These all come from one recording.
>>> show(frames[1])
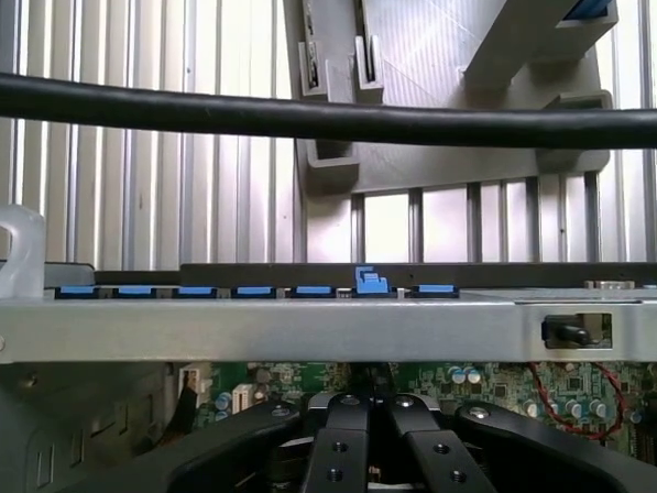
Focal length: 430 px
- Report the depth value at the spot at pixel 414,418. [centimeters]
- 10.3 centimetres
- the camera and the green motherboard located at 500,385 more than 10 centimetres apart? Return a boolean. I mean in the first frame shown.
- true
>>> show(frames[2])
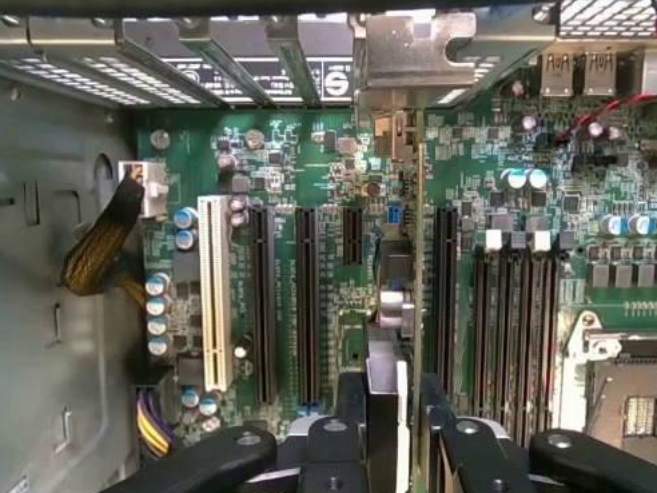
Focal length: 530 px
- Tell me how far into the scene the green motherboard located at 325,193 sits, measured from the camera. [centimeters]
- 23.6 centimetres
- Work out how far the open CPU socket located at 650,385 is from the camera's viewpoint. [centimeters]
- 23.7 centimetres
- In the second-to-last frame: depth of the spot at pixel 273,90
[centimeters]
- 30.4 centimetres
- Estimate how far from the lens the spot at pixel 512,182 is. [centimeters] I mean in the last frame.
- 22.3 centimetres
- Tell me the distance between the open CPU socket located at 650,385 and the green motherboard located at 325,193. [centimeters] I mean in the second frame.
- 17.6 centimetres
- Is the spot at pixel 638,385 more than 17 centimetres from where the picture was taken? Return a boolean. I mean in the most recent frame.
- true
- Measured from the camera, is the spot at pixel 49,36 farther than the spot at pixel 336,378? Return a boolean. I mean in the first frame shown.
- true
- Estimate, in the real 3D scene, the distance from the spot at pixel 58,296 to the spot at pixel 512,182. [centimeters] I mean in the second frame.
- 18.4 centimetres
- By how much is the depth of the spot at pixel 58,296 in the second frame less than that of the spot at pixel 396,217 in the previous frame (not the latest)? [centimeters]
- 10.7 centimetres
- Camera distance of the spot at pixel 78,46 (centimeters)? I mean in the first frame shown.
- 31.2 centimetres
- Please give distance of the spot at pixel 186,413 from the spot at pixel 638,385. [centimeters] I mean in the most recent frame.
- 21.0 centimetres
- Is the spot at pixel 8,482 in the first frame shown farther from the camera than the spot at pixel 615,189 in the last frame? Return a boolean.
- false
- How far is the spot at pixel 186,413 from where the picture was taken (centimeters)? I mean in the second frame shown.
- 24.0 centimetres
